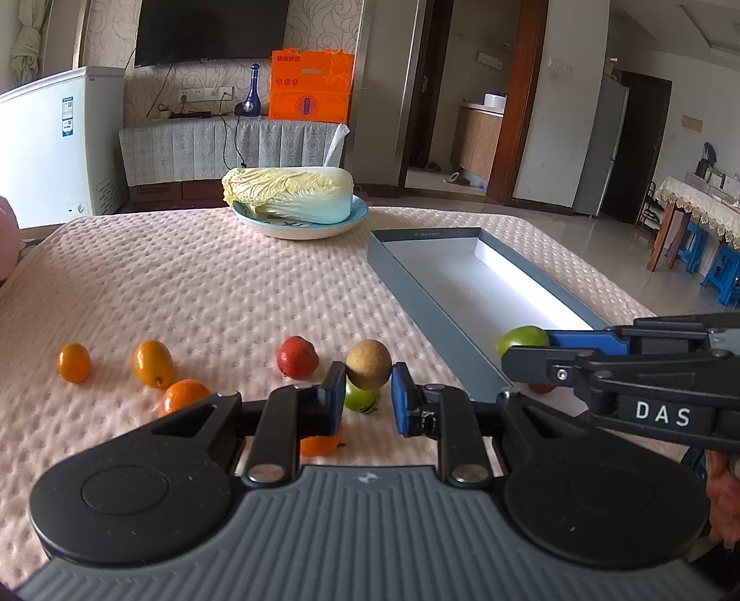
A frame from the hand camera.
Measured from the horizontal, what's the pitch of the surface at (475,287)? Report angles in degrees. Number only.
0
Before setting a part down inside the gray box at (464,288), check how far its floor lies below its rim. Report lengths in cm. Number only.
3.9
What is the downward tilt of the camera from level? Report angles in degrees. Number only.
33
